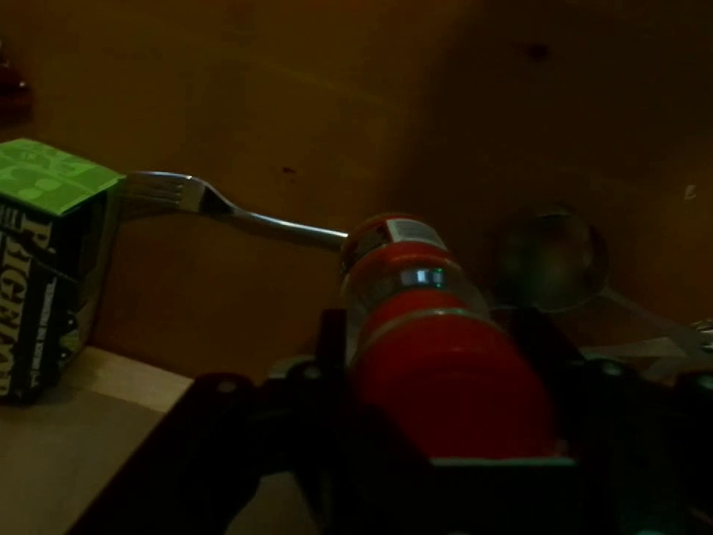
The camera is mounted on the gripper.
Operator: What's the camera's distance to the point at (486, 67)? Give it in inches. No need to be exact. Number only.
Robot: 12
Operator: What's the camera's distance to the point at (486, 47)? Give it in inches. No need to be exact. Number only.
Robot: 12
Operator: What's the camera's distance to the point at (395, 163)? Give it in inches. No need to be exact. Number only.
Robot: 13
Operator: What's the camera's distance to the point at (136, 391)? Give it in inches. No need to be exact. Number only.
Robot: 14
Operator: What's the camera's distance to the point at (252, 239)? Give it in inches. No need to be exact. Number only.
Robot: 14
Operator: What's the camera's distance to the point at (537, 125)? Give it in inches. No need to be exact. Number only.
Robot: 13
